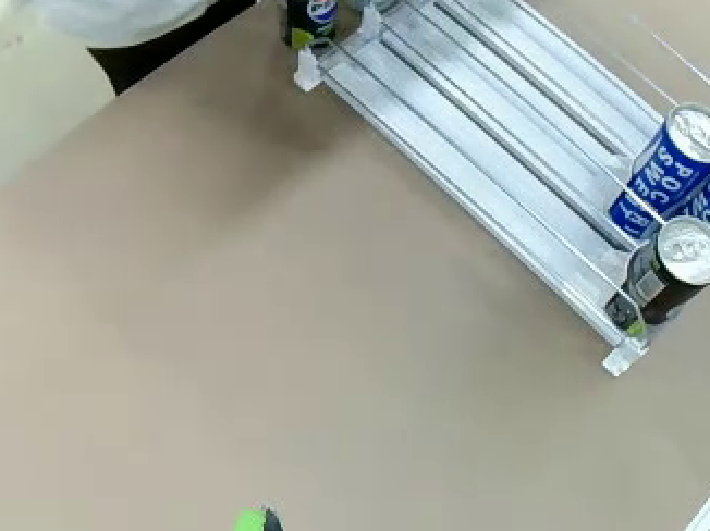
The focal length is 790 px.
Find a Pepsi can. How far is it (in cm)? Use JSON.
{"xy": [687, 146], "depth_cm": 54.5}
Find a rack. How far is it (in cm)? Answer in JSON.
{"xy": [525, 120], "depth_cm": 69.4}
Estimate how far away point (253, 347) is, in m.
0.59
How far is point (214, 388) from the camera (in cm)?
57.0
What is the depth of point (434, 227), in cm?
64.6
